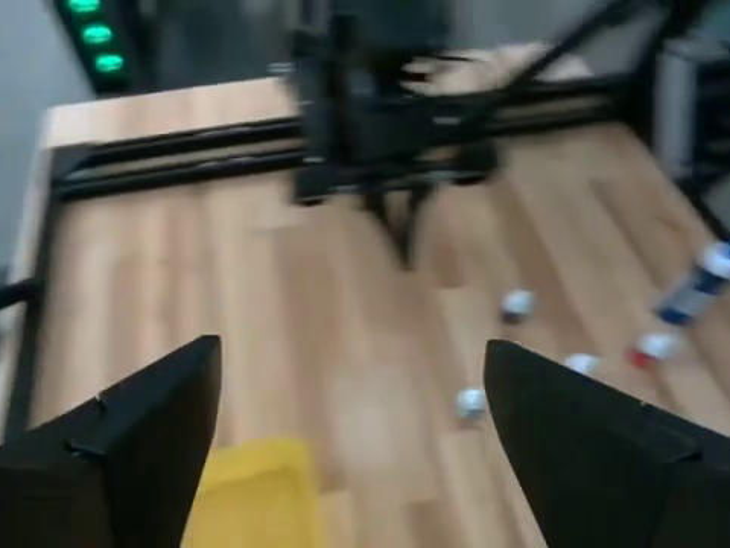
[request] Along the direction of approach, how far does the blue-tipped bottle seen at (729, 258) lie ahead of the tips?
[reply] 0.29 m
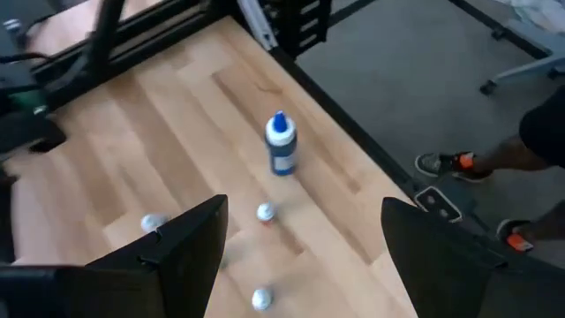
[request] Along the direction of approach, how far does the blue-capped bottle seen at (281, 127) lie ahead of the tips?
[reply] 0.17 m
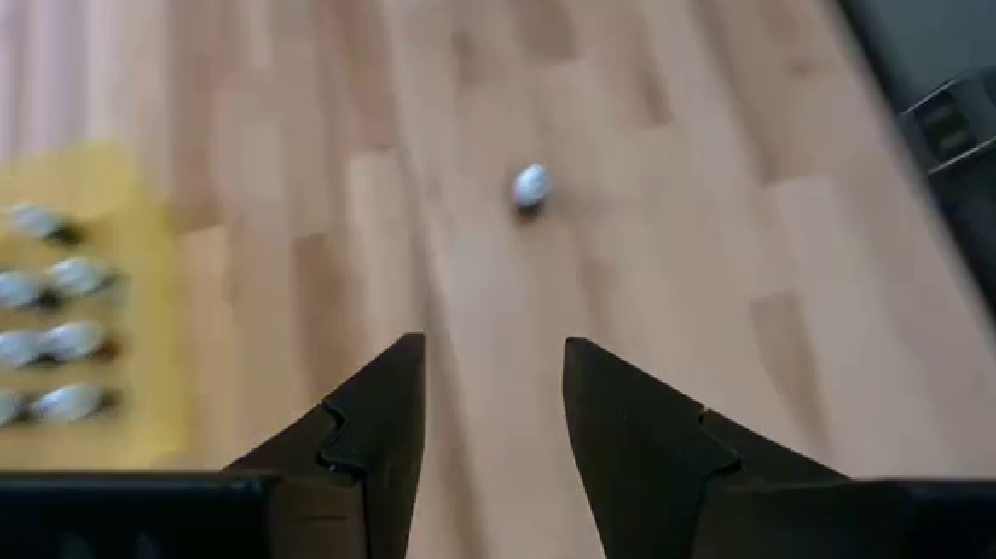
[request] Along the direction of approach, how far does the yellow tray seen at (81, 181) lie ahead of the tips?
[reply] 0.28 m
